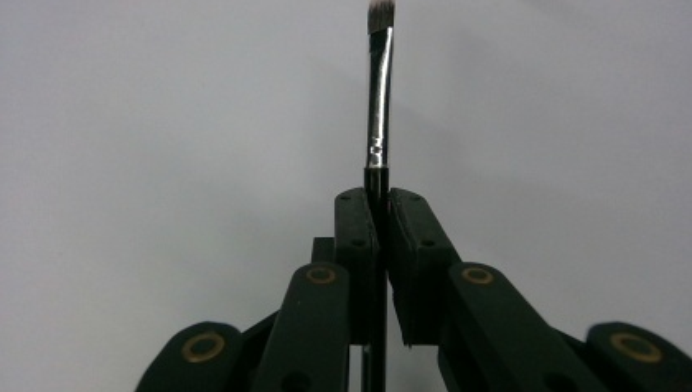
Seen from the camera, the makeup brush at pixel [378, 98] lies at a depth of 3.4in.
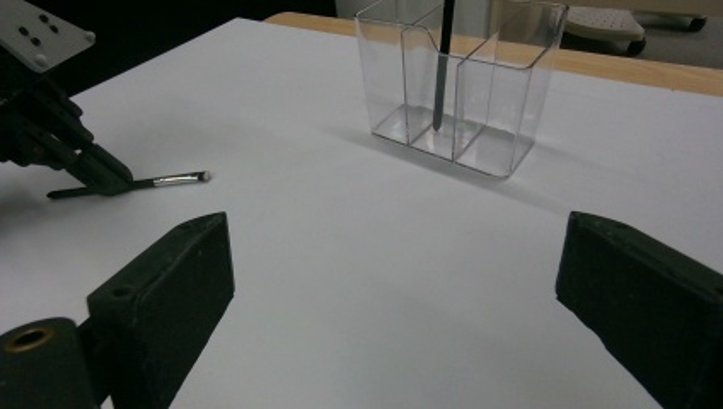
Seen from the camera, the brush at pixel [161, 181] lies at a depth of 12.5in.
